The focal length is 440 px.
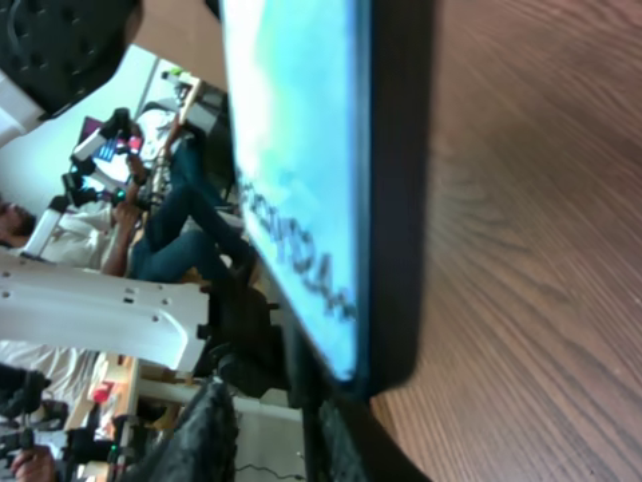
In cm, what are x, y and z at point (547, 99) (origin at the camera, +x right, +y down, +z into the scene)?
(18.0, -11.3, 35.9)

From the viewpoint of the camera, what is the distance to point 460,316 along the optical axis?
0.36 m

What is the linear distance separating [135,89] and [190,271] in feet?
7.56

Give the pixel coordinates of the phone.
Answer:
(324, 174)

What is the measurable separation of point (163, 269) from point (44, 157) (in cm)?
198.2

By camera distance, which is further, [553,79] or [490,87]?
[490,87]

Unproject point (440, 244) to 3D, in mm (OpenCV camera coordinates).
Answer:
(108, 3, 406)

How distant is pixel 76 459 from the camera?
46.08 inches

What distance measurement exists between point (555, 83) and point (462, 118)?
0.09 meters

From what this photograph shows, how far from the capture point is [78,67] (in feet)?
0.64

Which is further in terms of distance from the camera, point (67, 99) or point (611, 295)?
point (611, 295)

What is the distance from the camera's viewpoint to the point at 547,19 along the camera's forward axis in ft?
1.27

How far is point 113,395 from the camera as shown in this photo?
4.785 ft

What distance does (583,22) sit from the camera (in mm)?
354

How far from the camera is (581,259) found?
0.970ft

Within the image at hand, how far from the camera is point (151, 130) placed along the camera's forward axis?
3.38 m

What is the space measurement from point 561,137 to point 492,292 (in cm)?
12.7

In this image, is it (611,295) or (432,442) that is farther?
(432,442)
